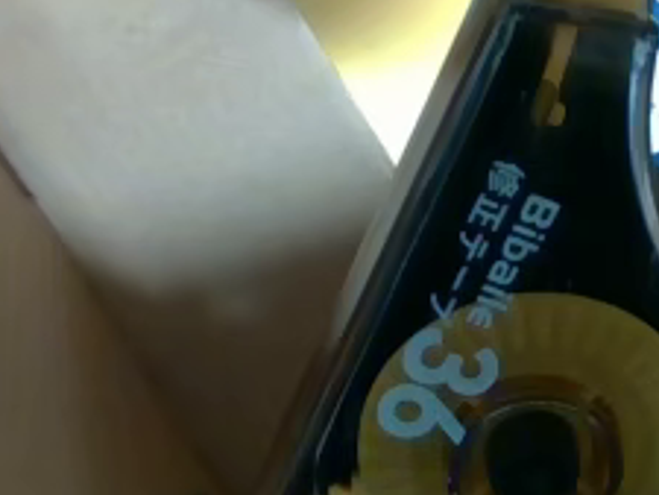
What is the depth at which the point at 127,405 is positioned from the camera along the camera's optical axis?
198 mm

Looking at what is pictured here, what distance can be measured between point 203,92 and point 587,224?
0.428 ft

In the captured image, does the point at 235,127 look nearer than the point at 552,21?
No

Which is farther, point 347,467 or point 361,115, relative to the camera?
point 361,115

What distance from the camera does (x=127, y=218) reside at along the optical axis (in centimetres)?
19.9

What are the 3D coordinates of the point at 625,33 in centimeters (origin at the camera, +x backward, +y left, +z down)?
(-6.6, -2.1, -1.5)

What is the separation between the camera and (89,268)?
20.4 centimetres

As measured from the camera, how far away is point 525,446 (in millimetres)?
73

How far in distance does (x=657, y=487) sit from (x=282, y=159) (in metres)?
0.129

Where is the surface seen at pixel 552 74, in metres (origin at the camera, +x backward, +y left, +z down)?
(-0.067, -0.016, -0.012)

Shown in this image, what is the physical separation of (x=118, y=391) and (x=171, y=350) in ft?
0.055

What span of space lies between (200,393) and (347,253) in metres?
0.046

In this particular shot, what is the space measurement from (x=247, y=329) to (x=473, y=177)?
14.3 cm

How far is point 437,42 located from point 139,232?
7.5cm

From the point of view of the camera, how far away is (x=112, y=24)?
18.4 cm

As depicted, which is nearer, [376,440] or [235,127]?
[376,440]

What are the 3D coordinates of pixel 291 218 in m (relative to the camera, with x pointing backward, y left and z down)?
(-0.197, 0.007, -0.006)

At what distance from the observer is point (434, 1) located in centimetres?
16.3

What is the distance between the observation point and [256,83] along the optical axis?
18.7cm

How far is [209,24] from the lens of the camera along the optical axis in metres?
0.183

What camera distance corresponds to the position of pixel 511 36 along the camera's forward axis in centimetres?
6.7
